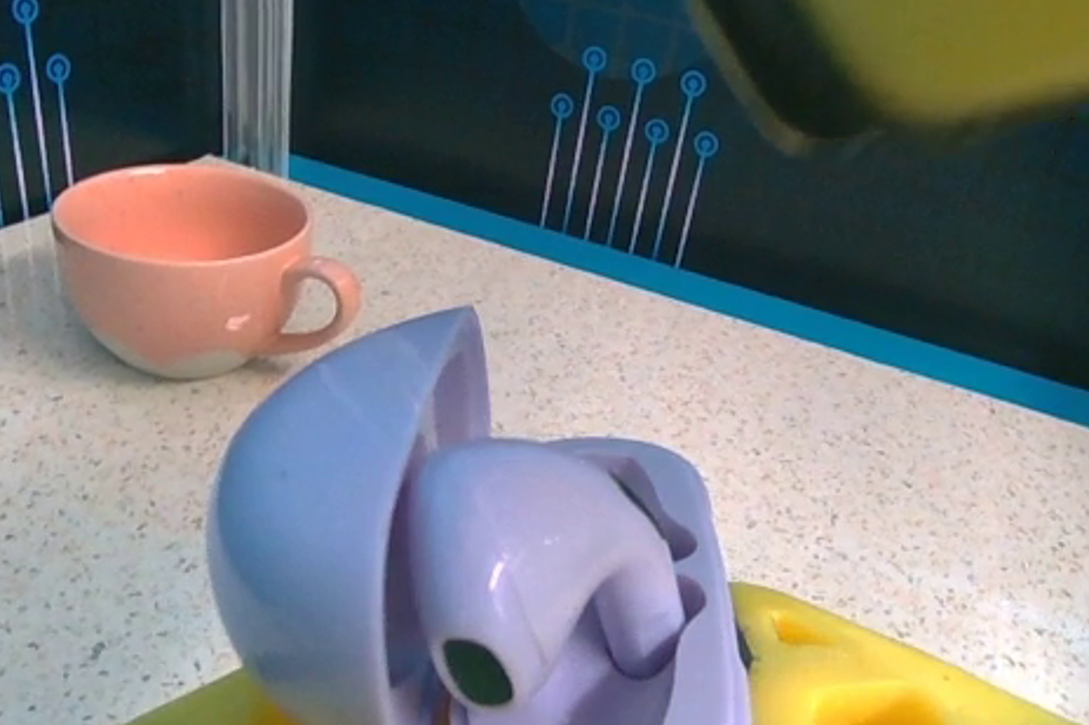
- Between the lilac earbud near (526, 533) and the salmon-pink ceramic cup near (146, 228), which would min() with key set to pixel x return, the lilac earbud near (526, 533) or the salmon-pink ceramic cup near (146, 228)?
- The salmon-pink ceramic cup
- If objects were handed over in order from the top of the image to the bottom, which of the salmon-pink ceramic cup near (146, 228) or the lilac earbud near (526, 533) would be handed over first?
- The salmon-pink ceramic cup
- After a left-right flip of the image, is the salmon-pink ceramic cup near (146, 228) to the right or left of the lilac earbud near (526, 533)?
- Right
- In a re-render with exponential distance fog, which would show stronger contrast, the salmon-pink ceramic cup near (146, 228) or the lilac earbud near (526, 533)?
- The lilac earbud
